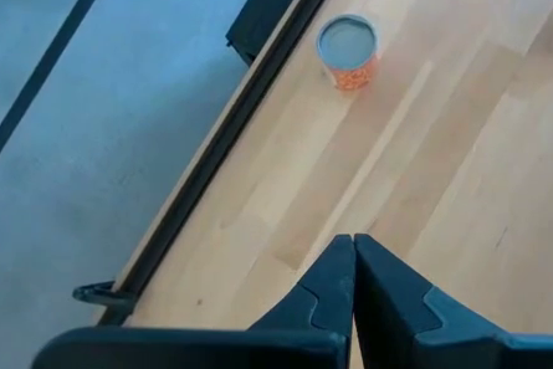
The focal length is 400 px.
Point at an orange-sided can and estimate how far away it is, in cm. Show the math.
Position in the image: (346, 51)
Opposite edges: (334, 19), (366, 82)
Size in the image = √((366 - 334)² + (82 - 19)²) = 71 px
Physical size ≈ 7.7 cm
Distance = focal length · physical size / size in the image = 400 · 7.7 / 71 = 43.4 cm
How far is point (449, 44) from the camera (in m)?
0.47
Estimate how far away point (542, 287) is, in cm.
41.3
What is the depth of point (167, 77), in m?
1.49
